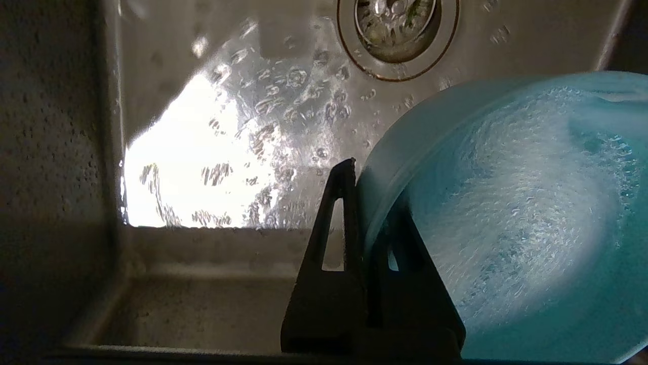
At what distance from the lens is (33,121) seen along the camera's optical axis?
18.9 cm

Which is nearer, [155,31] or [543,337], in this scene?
[543,337]

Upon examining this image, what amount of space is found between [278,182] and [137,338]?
17.4 centimetres

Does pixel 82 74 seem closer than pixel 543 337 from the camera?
No

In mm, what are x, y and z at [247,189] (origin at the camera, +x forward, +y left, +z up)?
(309, 72, -4)

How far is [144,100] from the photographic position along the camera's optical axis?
275 millimetres

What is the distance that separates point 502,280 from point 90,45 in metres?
0.314

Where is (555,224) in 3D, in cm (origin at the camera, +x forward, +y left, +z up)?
(15.0, -10.7, -1.8)

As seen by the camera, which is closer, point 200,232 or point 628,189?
point 628,189

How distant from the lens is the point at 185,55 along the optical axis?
0.272 m

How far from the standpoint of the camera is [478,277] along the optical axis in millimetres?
160

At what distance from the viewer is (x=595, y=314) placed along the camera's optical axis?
0.144 metres

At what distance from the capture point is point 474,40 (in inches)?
12.09

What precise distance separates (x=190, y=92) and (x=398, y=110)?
0.620 feet

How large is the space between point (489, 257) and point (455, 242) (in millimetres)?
19

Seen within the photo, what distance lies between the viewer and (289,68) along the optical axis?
0.287 m

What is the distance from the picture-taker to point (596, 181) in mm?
140

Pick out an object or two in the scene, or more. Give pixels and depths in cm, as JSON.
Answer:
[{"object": "blue bowl", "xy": [506, 228], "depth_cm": 15.4}, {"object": "drain strainer", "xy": [397, 25], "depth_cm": 29.7}]
